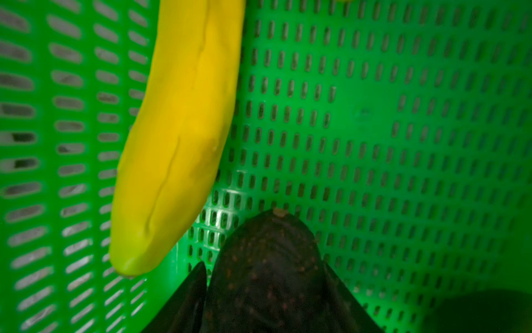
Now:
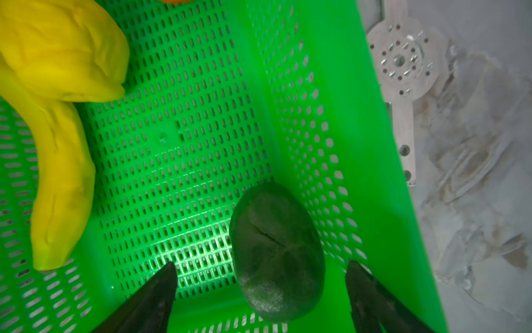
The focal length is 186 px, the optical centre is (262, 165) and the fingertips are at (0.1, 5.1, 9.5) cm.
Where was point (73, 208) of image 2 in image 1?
[197, 176]
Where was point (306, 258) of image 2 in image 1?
out of view
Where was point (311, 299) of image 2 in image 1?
out of view
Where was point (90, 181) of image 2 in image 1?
[226, 130]
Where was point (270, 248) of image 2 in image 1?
out of view
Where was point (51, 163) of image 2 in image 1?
[186, 65]
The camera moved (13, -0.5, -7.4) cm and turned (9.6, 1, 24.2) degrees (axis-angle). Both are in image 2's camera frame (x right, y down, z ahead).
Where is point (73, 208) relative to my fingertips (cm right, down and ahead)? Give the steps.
Same point in image 1: (197, 176)
Lens distortion: small
Corrected for the turn = (197, 176) rotated by (-9.6, -1, -24.2) degrees = (208, 235)
Shift in x = 208 - 73 = 135 px
Pixels from centre = 208 - 262 = -54 px
Depth = (focal length * move right - pixels from centre * move ahead) / shift = (186 * 13 - (-54) * (-7.4)) / 135 = (2418 - 399.6) / 135 = 2018.4 / 135 = 15.0 cm
Right of the camera ≈ -15.3 cm
Down from the camera ≈ 3.2 cm
From the fingertips = (right, down, depth) - fingertips = (-15.3, 3.2, 15.0) - (0.1, 5.1, 9.5) = (-15.4, -1.9, 5.5) cm
Would the fingertips close on that exact spot? no
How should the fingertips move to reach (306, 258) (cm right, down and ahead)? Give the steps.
Same point in image 1: out of view, so can't triangulate
Estimated depth ≈ 10.7 cm
Right of the camera ≈ 2.5 cm
Down from the camera ≈ 5.0 cm
From the fingertips = (right, down, depth) - fingertips = (2.5, 5.0, 10.7) - (0.1, 5.1, 9.5) = (2.4, -0.1, 1.2) cm
Would the fingertips close on that exact spot? maybe
